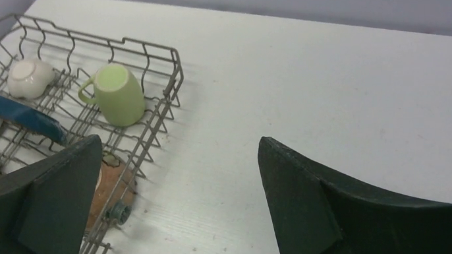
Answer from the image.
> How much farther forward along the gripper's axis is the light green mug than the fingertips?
218 millimetres
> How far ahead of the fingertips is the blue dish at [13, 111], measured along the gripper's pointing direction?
174 millimetres
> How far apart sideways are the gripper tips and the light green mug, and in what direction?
left: 102 millimetres
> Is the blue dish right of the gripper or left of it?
left
